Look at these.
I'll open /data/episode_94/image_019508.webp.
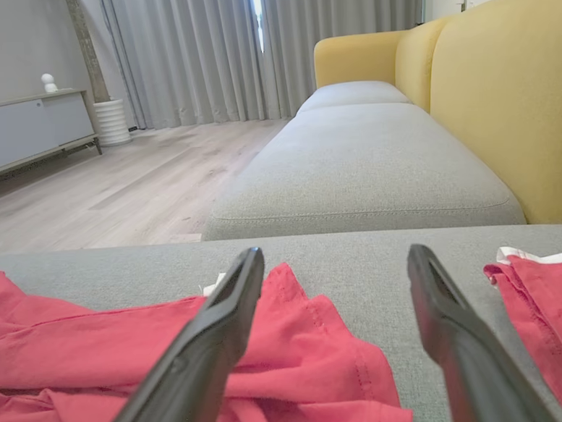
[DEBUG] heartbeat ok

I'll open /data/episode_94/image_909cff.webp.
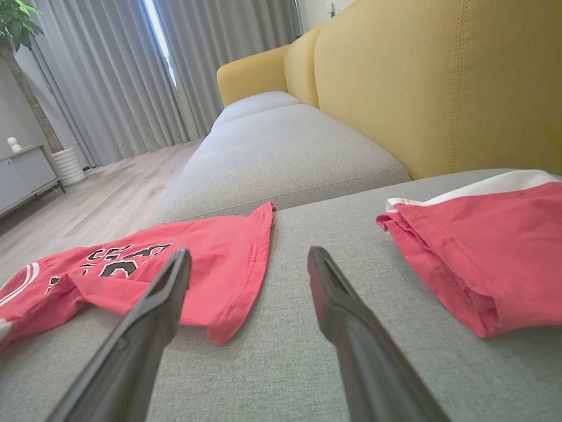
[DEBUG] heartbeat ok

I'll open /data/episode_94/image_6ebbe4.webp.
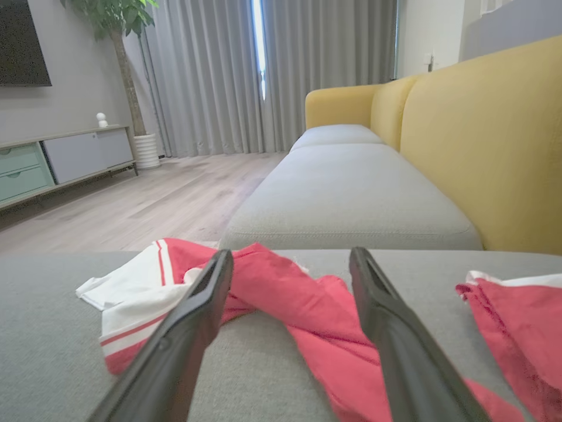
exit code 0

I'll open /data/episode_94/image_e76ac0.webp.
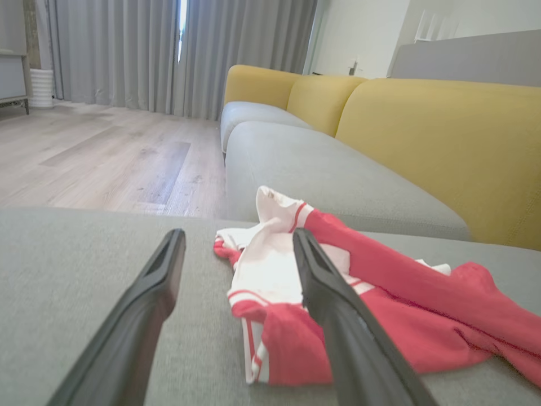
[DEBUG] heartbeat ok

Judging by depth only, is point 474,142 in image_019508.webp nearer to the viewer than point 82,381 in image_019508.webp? Nope
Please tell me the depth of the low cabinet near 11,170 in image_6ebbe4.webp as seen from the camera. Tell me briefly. Depth: 1852 mm.
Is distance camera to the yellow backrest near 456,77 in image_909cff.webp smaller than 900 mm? Yep
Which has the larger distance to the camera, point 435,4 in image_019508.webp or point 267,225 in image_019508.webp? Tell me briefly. I'd go with point 435,4 in image_019508.webp.
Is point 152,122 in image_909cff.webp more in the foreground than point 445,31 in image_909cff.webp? Nope
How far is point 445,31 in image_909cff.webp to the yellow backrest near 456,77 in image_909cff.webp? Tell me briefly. Estimated: 70 mm.
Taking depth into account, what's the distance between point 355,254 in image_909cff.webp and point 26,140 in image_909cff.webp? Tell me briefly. roughly 3590 mm
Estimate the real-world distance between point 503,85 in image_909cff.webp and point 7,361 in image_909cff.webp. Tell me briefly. My estimate is 727 mm.
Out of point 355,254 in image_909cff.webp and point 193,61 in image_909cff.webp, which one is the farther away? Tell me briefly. Point 193,61 in image_909cff.webp, it's more distant.
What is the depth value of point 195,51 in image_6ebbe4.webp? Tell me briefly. Looks like 3539 mm.
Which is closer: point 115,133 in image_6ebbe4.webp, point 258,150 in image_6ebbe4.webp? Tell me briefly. Going with point 115,133 in image_6ebbe4.webp.
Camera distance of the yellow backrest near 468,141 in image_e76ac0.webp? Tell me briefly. Somewhere near 841 mm.
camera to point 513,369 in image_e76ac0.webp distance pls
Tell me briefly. Close to 239 mm.
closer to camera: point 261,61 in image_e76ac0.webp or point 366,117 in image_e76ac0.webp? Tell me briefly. The closer one is point 366,117 in image_e76ac0.webp.
